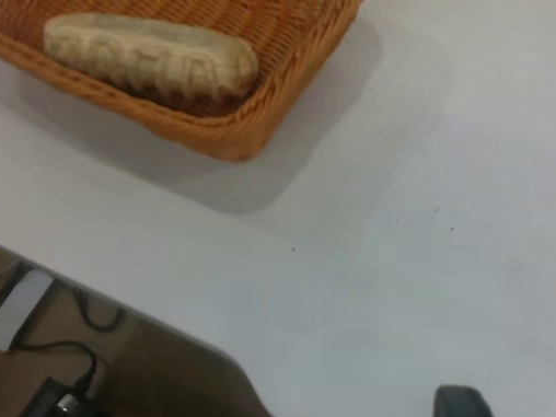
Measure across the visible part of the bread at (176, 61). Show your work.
Physical size ≈ 13.9 cm
Edges: (43, 39), (256, 75)
Size in pixels = √((256 - 43)² + (75 - 39)²) = 216 px
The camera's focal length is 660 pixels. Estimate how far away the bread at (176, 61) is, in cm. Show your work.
Depth = focal length · physical size / size in pixels = 660 · 13.9 / 216 = 42.5 cm
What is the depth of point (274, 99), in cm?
38.1
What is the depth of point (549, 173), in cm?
46.3
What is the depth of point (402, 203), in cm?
45.7
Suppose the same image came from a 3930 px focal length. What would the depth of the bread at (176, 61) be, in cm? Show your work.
Depth = focal length · physical size / size in pixels = 3930 · 13.9 / 216 = 252.9 cm
